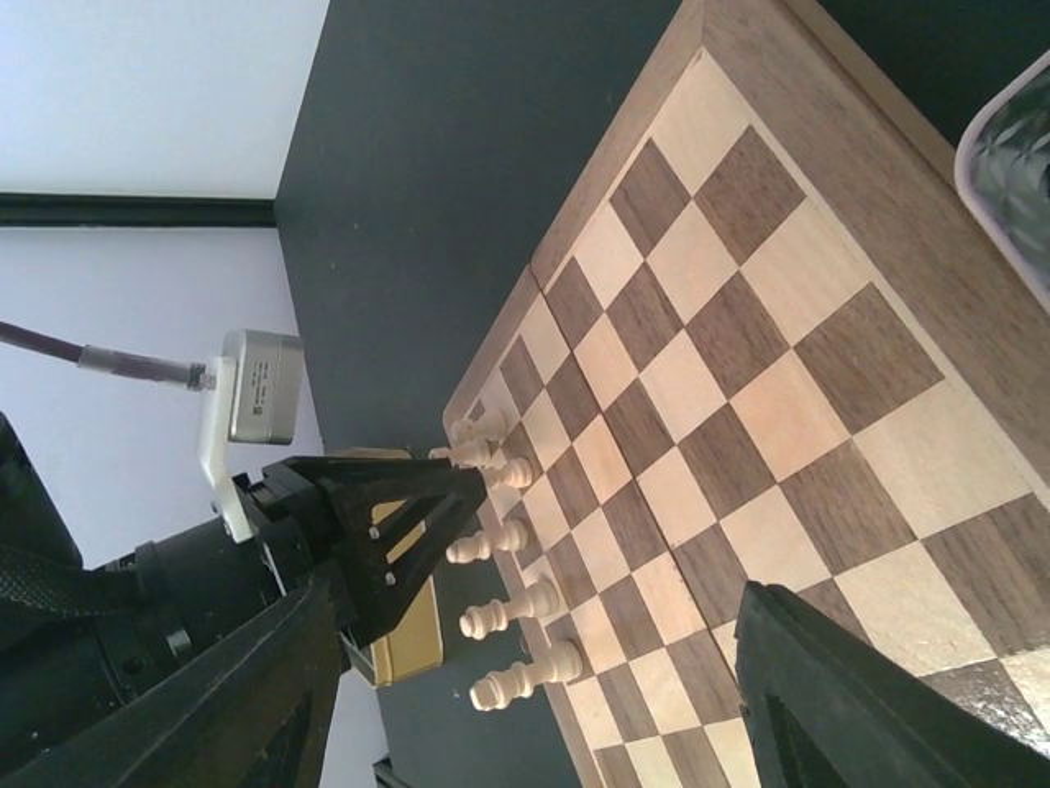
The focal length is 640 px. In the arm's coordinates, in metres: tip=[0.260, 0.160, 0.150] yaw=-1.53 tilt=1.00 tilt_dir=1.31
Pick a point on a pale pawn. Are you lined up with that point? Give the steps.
Pale pawn: at (560, 664)
Going straight down, the gripper lands at: (935, 474)
Gap right in the picture ≈ -0.147 m
Gap up in the picture ≈ -0.132 m
Picture right, in the arm's axes = (cos(yaw), sin(yaw)) = (cos(-1.53), sin(-1.53)) = (0.041, -0.999)
Picture up, in the arm's axes = (-sin(yaw), cos(yaw)) = (0.999, 0.041)
Move = gap right × picture right + gap up × picture up = -0.147 × (0.041, -0.999) + (-0.132) × (0.999, 0.041) = (-0.138, 0.141) m
New position = tip + move = (0.260, 0.160) + (-0.138, 0.141) = (0.122, 0.301) m
Distance to move = √((-0.138)² + 0.141²) = 0.197 m
Lined up (within 0.02 m)? 0.197 ≥ 0.02, so no
